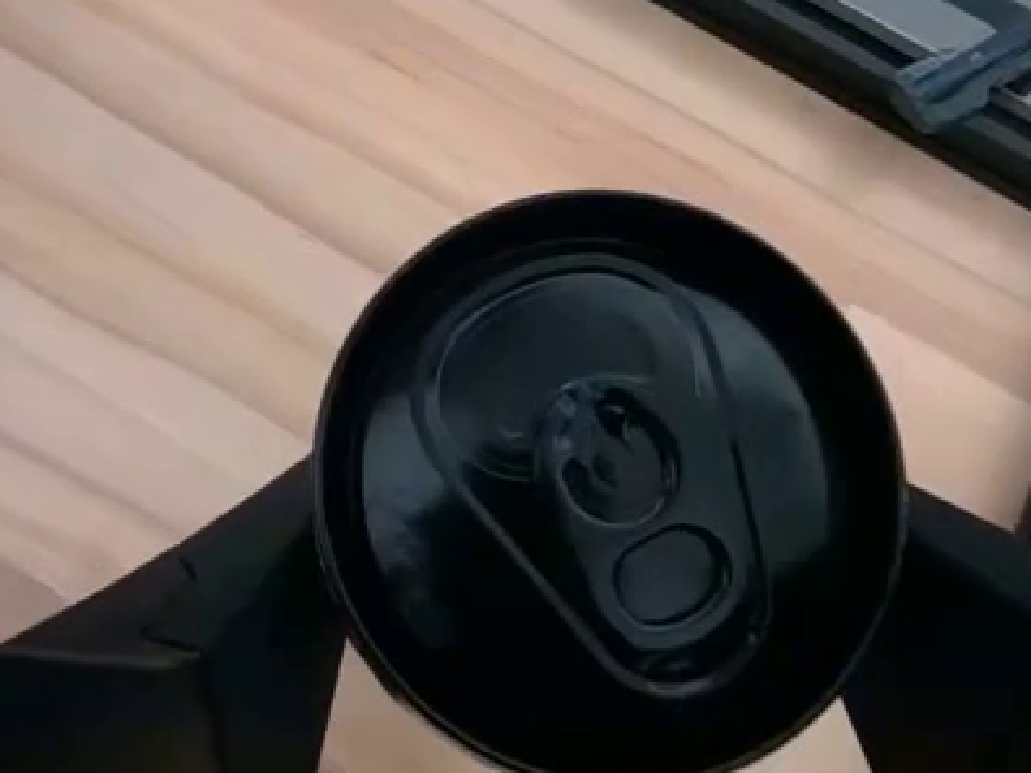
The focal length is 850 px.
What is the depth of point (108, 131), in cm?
25.1
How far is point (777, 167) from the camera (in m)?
0.27
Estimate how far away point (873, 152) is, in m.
0.28
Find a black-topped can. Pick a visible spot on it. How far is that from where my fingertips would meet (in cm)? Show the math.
Where the fingertips would meet: at (588, 471), depth ≈ 10.9 cm
Black-topped can: at (613, 490), depth ≈ 7.9 cm
Ahead = object depth - fingertip depth = 7.9 - 10.9 = -3.0 cm
Right of the fingertips ≈ 0.0 cm
Down from the fingertips ≈ -0.3 cm
Straight-line distance = √(ahead² + right² + down²) = √((-3.0)² + 0.0² + (-0.3)²) = 3.0 cm
